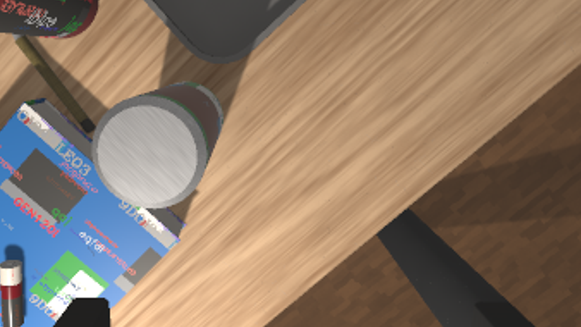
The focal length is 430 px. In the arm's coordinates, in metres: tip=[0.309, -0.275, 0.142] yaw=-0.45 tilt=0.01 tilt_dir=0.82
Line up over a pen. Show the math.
Pen: pixel (54, 83)
Spot straight below the gripper: (263, 146)
Offset right in the picture: about -0.151 m
Offset up in the picture: about 0.048 m
Picture right, in the arm's axes = (cos(yaw), sin(yaw)) = (cos(-0.45), sin(-0.45)) = (0.900, -0.435)
Picture up, in the arm's axes = (-sin(yaw), cos(yaw)) = (0.435, 0.900)
Move = offset right * picture right + offset up * picture up = -0.151 * (0.900, -0.435) + 0.048 * (0.435, 0.900) = (-0.115, 0.109) m
Goal = tip + move = (0.309, -0.275) + (-0.115, 0.109) = (0.194, -0.166) m
Distance to move = sqrt((-0.115)^2 + 0.109^2) = 0.158 m
Lined up already (within 0.02 m)? 0.158 >= 0.02, so no
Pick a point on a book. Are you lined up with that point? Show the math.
Book: pixel (31, 224)
Spot straight below the gripper: (263, 146)
Offset right in the picture: about -0.168 m
Offset up in the picture: about -0.051 m
Picture right, in the arm's axes = (cos(yaw), sin(yaw)) = (cos(-0.45), sin(-0.45)) = (0.900, -0.435)
Picture up, in the arm's axes = (-sin(yaw), cos(yaw)) = (0.435, 0.900)
Move = offset right * picture right + offset up * picture up = -0.168 * (0.900, -0.435) + (-0.051) * (0.435, 0.900) = (-0.173, 0.027) m
Goal = tip + move = (0.309, -0.275) + (-0.173, 0.027) = (0.136, -0.248) m
Distance to move = sqrt((-0.173)^2 + 0.027^2) = 0.175 m
Lined up (within 0.02 m)? 0.175 >= 0.02, so no
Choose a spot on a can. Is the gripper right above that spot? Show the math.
Can: pixel (157, 143)
Spot straight below the gripper: (263, 146)
Offset right in the picture: about -0.051 m
Offset up in the picture: about 0.028 m
Picture right, in the arm's axes = (cos(yaw), sin(yaw)) = (cos(-0.45), sin(-0.45)) = (0.900, -0.435)
Picture up, in the arm's axes = (-sin(yaw), cos(yaw)) = (0.435, 0.900)
Move = offset right * picture right + offset up * picture up = -0.051 * (0.900, -0.435) + 0.028 * (0.435, 0.900) = (-0.034, 0.047) m
Goal = tip + move = (0.309, -0.275) + (-0.034, 0.047) = (0.275, -0.228) m
Distance to move = sqrt((-0.034)^2 + 0.047^2) = 0.058 m
Lined up (within 0.02 m)? 0.058 >= 0.02, so no
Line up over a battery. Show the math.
Battery: pixel (11, 295)
Spot straight below the gripper: (263, 146)
Offset right in the picture: about -0.183 m
Offset up in the picture: about -0.100 m
Picture right, in the arm's axes = (cos(yaw), sin(yaw)) = (cos(-0.45), sin(-0.45)) = (0.900, -0.435)
Picture up, in the arm's axes = (-sin(yaw), cos(yaw)) = (0.435, 0.900)
Move = offset right * picture right + offset up * picture up = -0.183 * (0.900, -0.435) + (-0.100) * (0.435, 0.900) = (-0.208, -0.010) m
Goal = tip + move = (0.309, -0.275) + (-0.208, -0.010) = (0.101, -0.285) m
Distance to move = sqrt((-0.208)^2 + (-0.010)^2) = 0.208 m
Lined up already (within 0.02 m)? 0.208 >= 0.02, so no
